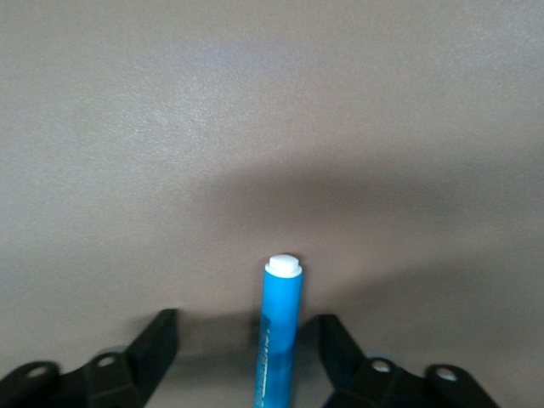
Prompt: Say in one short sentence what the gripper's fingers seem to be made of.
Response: They seem to be made of black plastic, with metal fasteners.

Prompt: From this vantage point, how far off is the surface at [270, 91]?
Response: 5.3 in

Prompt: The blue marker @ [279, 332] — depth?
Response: 5.4 in

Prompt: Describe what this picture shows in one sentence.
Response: A blue marker-like object with a white end sits between two black gripper fingers in front of a plain greyish-beige surface.

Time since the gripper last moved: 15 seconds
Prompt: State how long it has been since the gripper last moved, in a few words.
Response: 15 seconds

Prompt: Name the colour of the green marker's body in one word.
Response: Blue

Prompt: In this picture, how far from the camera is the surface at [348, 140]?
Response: 5.3 in

